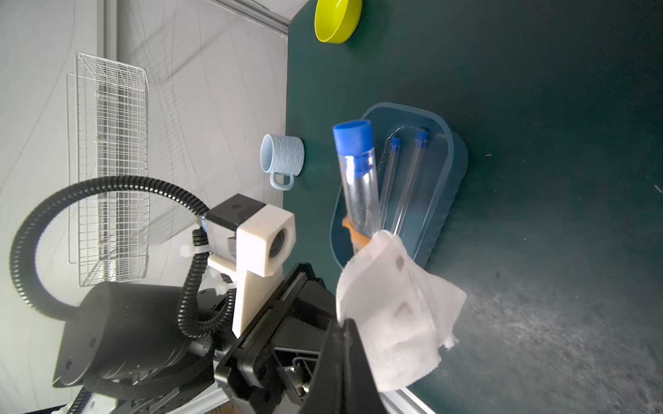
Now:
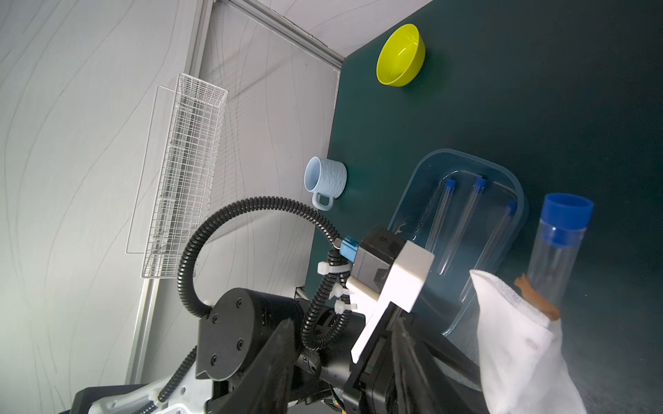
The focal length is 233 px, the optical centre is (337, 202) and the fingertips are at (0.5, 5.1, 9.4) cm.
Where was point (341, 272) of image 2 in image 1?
[209, 251]
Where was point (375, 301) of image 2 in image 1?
[235, 272]
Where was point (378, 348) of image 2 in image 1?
[262, 320]
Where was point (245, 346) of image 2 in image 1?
[97, 342]
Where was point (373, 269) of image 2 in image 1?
[224, 240]
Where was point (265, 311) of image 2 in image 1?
[131, 302]
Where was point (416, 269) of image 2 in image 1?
[262, 230]
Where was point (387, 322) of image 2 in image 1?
[282, 293]
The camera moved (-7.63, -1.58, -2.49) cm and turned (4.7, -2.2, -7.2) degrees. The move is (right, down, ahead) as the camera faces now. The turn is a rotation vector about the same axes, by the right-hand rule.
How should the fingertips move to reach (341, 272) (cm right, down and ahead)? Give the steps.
Match in image 1: (209, 251)
Lens distortion: small
Without the rotation = (209, 251) rotated by (-4.7, 2.2, 7.2) degrees = (212, 254)
Disparity in x = 212 - 341 = -129 px
Pixels from centre = 212 - 337 = -125 px
Depth = (focal length * move right - pixels from centre * move ahead) / disparity = (233 * (-7.63) - (-125) * (-2.49)) / (-129) = (-1777.79 - 311.25) / (-129) = -2089.04 / (-129) = 16.2 cm
Right of the camera: about 0.3 cm
Down from the camera: about 4.6 cm
Offset = (right, down, depth) - fingertips = (0.3, 4.6, 16.2) - (0.5, 5.1, 9.4) = (-0.2, -0.5, 6.8) cm
Between the fingers? no
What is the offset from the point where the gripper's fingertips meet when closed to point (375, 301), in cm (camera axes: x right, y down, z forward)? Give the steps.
Match in image 1: (235, 272)
Lens distortion: small
Without the rotation = (235, 272) rotated by (-4.7, 2.2, 7.2) degrees = (234, 279)
Disparity in x = 234 - 375 = -141 px
Pixels from centre = 234 - 337 = -103 px
Depth = (focal length * move right - pixels from centre * move ahead) / disparity = (233 * (-7.63) - (-103) * (-2.49)) / (-141) = (-1777.79 - 256.47) / (-141) = -2034.26 / (-141) = 14.4 cm
Right of the camera: about 2.4 cm
Down from the camera: about 5.7 cm
Offset = (right, down, depth) - fingertips = (2.4, 5.7, 14.4) - (0.5, 5.1, 9.4) = (1.9, 0.6, 5.0) cm
Between the fingers? no
